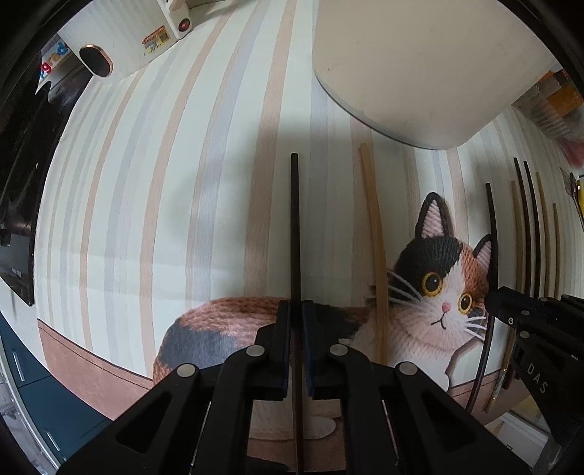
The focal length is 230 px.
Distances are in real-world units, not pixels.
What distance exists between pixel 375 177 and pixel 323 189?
0.122ft

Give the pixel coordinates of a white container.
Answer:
(419, 65)

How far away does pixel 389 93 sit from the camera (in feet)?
0.329

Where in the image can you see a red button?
[184,25]

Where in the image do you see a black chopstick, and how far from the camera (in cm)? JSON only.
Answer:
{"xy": [295, 227], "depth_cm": 13.4}

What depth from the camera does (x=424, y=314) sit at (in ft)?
0.429

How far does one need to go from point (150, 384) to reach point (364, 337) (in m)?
0.165

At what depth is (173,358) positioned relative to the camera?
12.7cm

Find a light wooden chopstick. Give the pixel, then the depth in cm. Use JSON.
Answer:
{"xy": [376, 249], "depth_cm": 13.5}

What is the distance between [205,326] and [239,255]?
2.02 inches

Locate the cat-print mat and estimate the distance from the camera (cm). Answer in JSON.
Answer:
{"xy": [145, 182], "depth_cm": 13.7}

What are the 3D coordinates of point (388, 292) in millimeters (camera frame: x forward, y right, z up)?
(132, 59, -28)

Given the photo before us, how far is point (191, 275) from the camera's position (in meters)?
0.133

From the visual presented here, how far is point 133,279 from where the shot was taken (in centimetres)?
13.2

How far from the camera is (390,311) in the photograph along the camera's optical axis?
131mm

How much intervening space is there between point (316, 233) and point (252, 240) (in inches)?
1.52

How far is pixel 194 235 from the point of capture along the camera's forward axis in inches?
5.29

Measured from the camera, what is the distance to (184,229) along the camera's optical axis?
13.5 cm

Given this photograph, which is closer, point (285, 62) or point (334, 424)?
point (334, 424)

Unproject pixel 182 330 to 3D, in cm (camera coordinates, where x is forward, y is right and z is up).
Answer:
(12.9, -7.5, -5.5)
